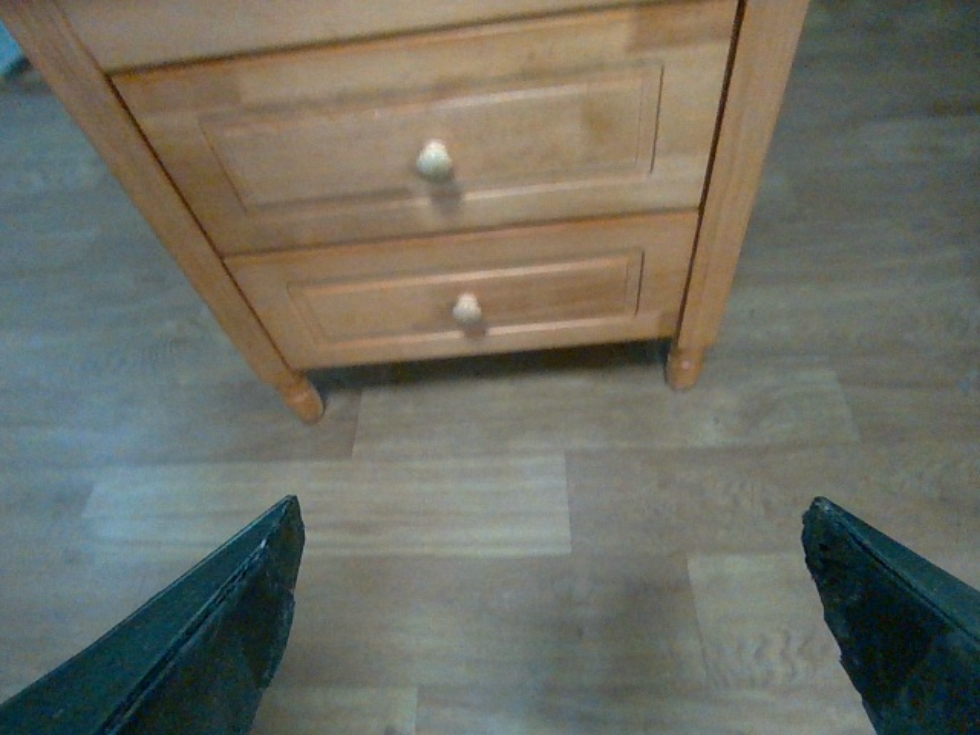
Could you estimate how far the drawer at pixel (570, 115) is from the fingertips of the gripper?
About 34.4 cm from the drawer at pixel (570, 115).
